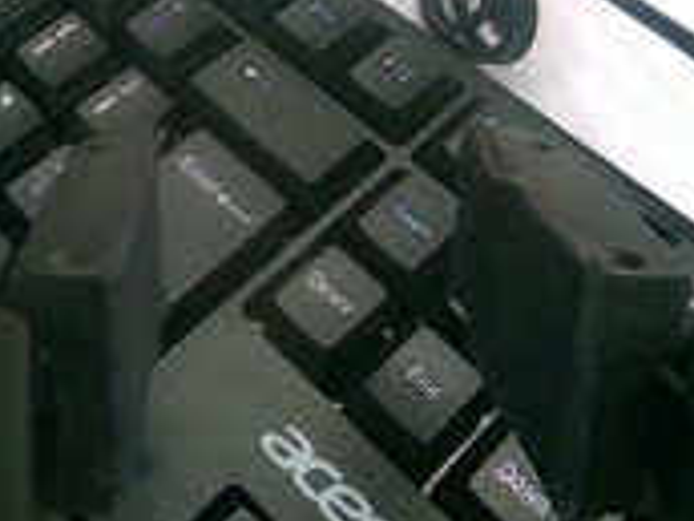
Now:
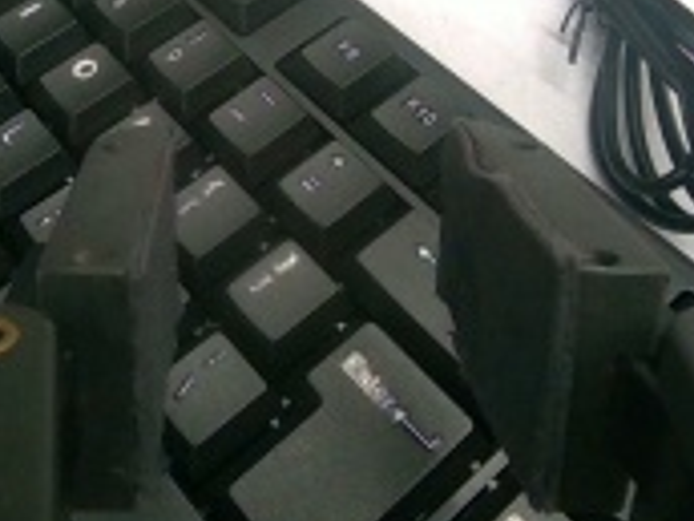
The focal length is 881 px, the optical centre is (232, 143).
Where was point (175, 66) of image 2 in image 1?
out of view
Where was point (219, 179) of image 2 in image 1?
[72, 23]
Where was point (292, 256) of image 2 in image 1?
[133, 81]
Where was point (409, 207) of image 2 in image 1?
[239, 40]
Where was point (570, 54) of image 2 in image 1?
out of view
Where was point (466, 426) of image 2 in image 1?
[277, 203]
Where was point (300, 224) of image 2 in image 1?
[143, 57]
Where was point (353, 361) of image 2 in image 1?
[182, 159]
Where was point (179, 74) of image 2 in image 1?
out of view
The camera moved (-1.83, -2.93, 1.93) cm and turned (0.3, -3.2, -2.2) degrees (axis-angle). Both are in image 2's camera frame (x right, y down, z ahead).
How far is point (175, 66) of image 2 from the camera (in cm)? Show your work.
Same point in image 1: out of view, so can't triangulate
Depth by eye ≈ 16.5 cm
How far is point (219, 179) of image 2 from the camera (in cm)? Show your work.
Same point in image 1: (72, 23)
Lens distortion: small
With the camera's turn undone = (72, 23) rotated by (-0.3, 3.2, 2.2) degrees = (127, 24)
Parallax in y = 24 - 179 = -155 px
Pixels from centre = 24 - 143 = -119 px
Depth = (focal length * move down - pixels from centre * move ahead) / parallax = (881 * (-2.93) - (-119) * 1.93) / (-155) = (-2581.33 - (-229.67)) / (-155) = -2351.66 / (-155) = 15.2 cm
